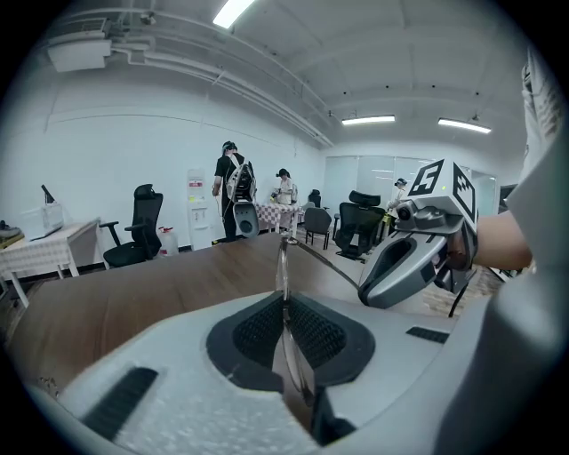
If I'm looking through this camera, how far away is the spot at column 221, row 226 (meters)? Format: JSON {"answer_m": 2.28}
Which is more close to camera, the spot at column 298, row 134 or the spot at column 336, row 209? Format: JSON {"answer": "spot at column 298, row 134"}
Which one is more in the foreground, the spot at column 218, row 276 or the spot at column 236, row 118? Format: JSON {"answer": "spot at column 218, row 276"}
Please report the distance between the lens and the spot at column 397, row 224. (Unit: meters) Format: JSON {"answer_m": 0.16}
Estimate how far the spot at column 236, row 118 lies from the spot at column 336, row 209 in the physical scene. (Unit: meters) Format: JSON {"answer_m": 3.63}
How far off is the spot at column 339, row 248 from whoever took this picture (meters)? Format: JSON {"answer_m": 2.48}
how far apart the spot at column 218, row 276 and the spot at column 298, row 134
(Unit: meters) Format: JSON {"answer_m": 4.05}
